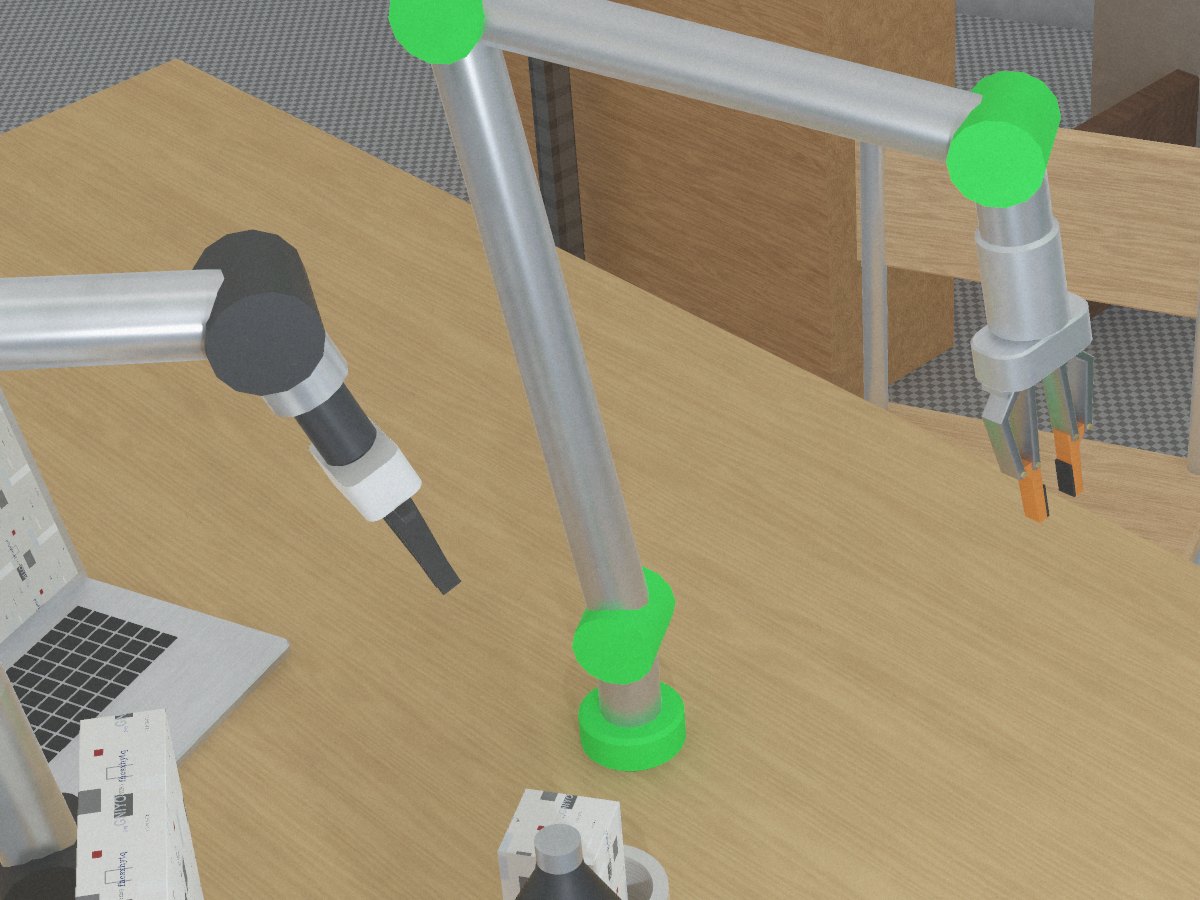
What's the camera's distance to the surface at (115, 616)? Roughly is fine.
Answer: 2.5 metres
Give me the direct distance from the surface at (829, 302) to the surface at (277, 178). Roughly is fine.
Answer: 1.0 metres
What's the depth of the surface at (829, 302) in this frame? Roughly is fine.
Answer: 3.9 metres
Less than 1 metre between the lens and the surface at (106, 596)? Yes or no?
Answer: no
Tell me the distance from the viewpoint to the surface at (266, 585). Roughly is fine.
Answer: 2.5 metres
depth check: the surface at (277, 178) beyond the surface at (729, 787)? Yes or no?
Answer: yes
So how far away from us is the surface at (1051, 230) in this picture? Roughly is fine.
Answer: 1.9 metres
